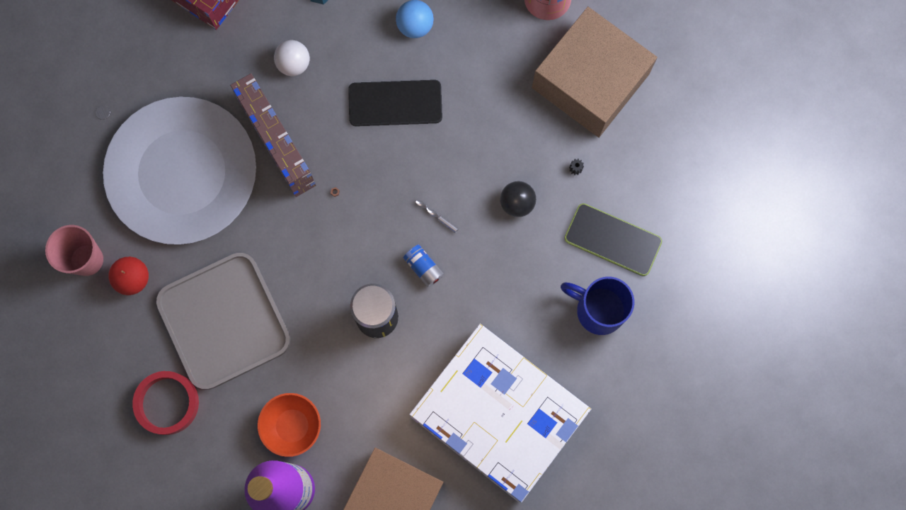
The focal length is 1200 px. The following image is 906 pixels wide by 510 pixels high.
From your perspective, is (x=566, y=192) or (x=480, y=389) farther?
(x=566, y=192)

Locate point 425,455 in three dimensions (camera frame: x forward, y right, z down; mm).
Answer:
(1825, -43, 306)

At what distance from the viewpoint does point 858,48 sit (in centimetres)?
195.7

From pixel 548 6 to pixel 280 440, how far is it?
2.615 feet

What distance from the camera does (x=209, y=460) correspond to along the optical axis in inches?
71.75

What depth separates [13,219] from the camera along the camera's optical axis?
1.895 meters

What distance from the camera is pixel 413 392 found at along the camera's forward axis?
184.4 cm

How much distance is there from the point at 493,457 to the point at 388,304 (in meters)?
0.274

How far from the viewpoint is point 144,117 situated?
1912 mm

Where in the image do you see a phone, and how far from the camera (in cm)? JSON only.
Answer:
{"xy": [613, 239], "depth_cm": 188.4}

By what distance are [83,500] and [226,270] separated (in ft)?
1.339

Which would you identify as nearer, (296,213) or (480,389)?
(480,389)

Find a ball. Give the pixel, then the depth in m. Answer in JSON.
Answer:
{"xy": [291, 58], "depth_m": 1.892}

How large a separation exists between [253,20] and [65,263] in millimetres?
494

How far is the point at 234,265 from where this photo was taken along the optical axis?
1.879 meters

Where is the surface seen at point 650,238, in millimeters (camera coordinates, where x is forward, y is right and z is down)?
(1885, 310, -26)

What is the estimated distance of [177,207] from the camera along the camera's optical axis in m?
1.895

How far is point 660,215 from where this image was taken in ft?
6.236
